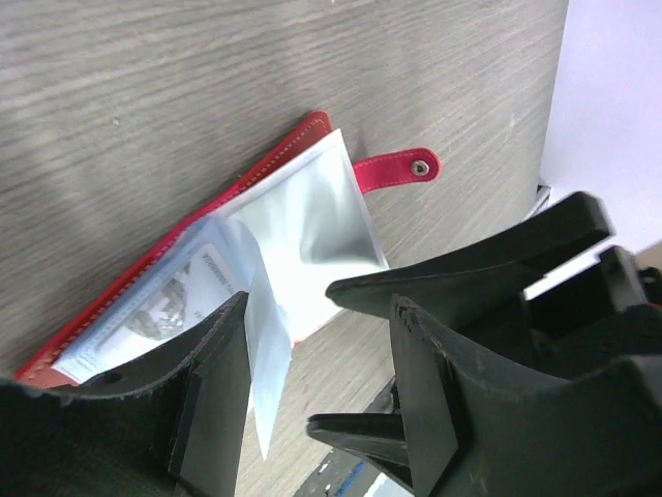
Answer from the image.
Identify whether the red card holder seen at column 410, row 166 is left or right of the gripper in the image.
right

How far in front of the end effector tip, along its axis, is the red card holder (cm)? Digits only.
9.5

